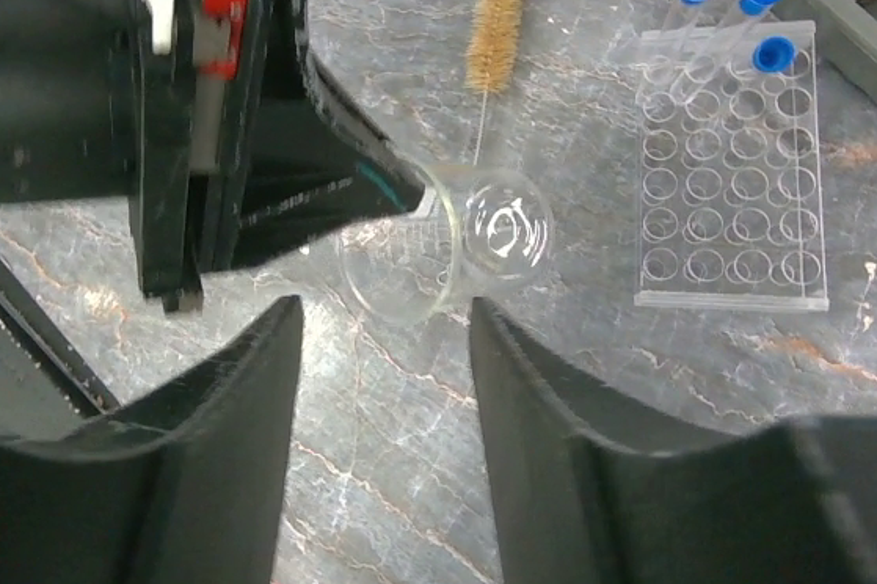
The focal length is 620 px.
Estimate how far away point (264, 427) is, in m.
0.10
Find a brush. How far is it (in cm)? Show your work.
Location: (493, 51)
Edges: (471, 41), (516, 48)
Apparent size = √((516 − 471)² + (48 − 41)²) = 46 px
Physical size ≈ 2.5 cm
Distance = focal length × physical size / apparent size = 620 × 2.5 / 46 = 33.7 cm
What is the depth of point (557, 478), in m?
0.07
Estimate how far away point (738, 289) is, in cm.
26.8
